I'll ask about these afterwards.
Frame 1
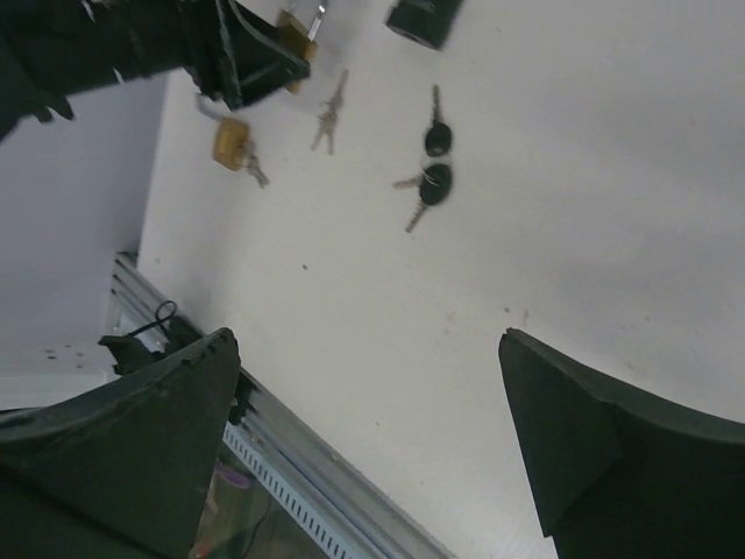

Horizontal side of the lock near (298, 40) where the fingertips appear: right
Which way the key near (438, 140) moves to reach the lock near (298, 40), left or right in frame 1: left.
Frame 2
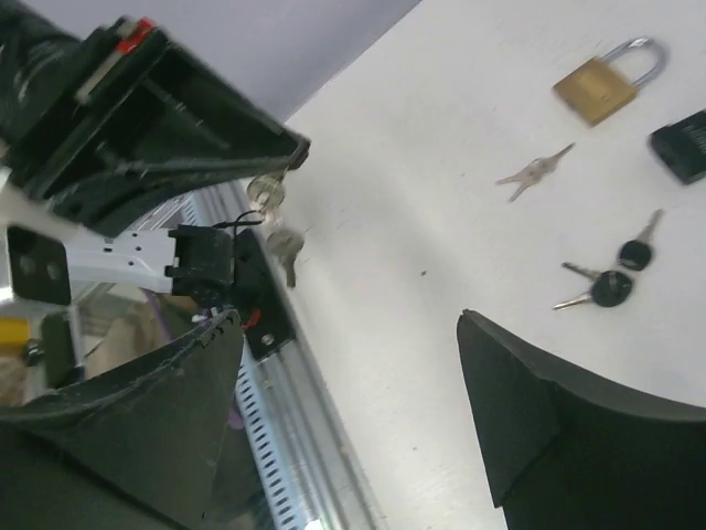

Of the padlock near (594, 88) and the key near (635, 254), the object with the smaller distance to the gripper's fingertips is the key.
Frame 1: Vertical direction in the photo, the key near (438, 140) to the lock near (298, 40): up.
